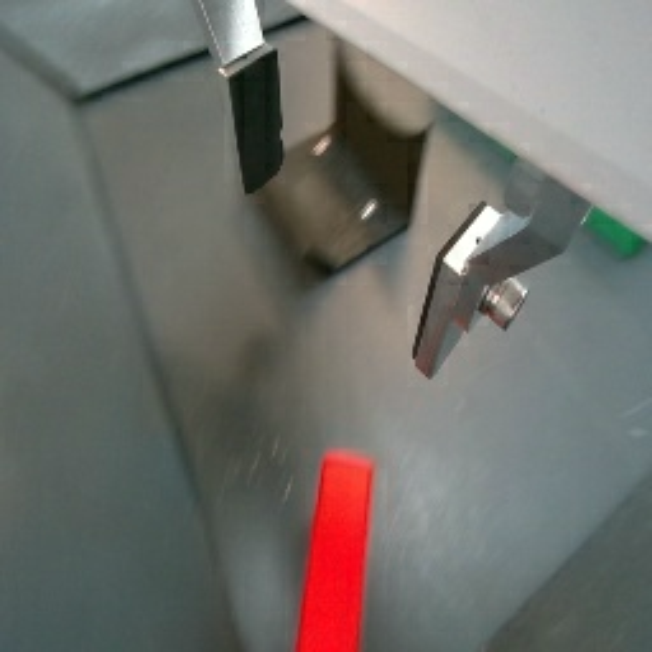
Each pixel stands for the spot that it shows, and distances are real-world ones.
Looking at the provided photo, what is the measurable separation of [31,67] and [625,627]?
578mm

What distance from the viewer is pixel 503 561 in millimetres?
227

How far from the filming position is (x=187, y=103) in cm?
42.2

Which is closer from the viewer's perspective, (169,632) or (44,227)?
(169,632)

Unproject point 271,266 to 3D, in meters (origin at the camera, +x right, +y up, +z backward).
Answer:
(-0.038, 0.037, -0.324)

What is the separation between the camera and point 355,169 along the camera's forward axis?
36.4 cm

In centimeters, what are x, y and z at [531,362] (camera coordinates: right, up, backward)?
(15.3, -2.0, -28.4)

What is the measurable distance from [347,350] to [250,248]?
108mm

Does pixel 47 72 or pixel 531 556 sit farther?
pixel 47 72

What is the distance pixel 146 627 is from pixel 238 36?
19.2 cm

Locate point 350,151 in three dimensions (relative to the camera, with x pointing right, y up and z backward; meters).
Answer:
(0.030, 0.123, -0.373)

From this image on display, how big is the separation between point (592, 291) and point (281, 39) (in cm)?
39.1

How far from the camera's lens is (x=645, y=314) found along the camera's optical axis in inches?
11.88

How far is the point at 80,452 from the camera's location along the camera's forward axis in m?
0.205

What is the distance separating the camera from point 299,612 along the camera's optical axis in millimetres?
217

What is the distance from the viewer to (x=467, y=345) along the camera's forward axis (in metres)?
0.290

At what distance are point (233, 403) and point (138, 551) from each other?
93 mm

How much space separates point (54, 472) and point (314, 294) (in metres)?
0.188

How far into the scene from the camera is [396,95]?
427 mm

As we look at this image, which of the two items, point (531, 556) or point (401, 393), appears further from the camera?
point (401, 393)

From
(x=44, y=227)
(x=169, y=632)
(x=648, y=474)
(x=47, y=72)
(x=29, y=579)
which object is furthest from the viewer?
(x=47, y=72)

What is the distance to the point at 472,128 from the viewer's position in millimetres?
404

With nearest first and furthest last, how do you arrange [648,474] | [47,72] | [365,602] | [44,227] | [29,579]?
[29,579], [365,602], [648,474], [44,227], [47,72]
